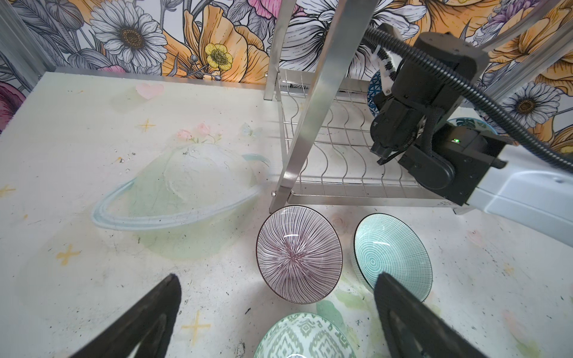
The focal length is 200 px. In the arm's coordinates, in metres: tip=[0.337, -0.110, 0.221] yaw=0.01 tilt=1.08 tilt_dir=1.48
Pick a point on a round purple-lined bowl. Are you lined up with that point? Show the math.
Round purple-lined bowl: at (299, 250)
Going straight down, the gripper lands at: (248, 309)
Offset right in the picture ≈ 0.070 m
Offset up in the picture ≈ 0.070 m
Picture right, in the arm's axes = (cos(yaw), sin(yaw)) = (cos(0.01), sin(0.01)) = (1.000, 0.010)
Picture up, in the arm's axes = (-sin(yaw), cos(yaw)) = (-0.010, 1.000)
Move = offset right × picture right + offset up × picture up = 0.070 × (1.000, 0.010) + 0.070 × (-0.010, 1.000) = (0.069, 0.071) m
Target = tip + move = (0.337, -0.110) + (0.069, 0.071) = (0.406, -0.039) m
Distance to move = √(0.069² + 0.071²) = 0.099 m
Lined up (within 0.02 m)? 0.099 ≥ 0.02, so no
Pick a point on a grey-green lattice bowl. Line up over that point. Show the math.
Grey-green lattice bowl: at (389, 248)
Going straight down, the gripper lands at: (248, 309)
Offset right in the picture ≈ 0.217 m
Offset up in the picture ≈ 0.076 m
Picture right, in the arm's axes = (cos(yaw), sin(yaw)) = (cos(0.01), sin(0.01)) = (1.000, 0.010)
Picture up, in the arm's axes = (-sin(yaw), cos(yaw)) = (-0.010, 1.000)
Move = offset right × picture right + offset up × picture up = 0.217 × (1.000, 0.010) + 0.076 × (-0.010, 1.000) = (0.216, 0.078) m
Target = tip + move = (0.337, -0.110) + (0.216, 0.078) = (0.553, -0.032) m
Distance to move = √(0.216² + 0.078²) = 0.230 m
Already lined up (within 0.02 m)? 0.230 ≥ 0.02, so no
